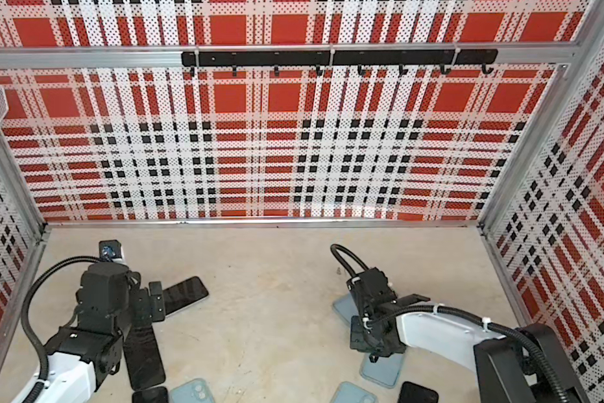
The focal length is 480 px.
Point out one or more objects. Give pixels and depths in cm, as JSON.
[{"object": "black hook rail", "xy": [228, 58], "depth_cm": 89.4}]
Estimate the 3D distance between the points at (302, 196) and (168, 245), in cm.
37.0
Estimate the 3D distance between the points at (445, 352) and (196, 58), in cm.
67.3
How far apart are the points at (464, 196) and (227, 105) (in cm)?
64.9
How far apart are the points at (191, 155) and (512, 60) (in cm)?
69.6
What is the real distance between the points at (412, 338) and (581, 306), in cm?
49.5
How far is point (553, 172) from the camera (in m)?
1.02
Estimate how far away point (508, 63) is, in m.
0.95
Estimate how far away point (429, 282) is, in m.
1.11
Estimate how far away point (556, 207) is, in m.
1.01
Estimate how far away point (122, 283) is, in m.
0.66
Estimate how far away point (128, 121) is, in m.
1.05
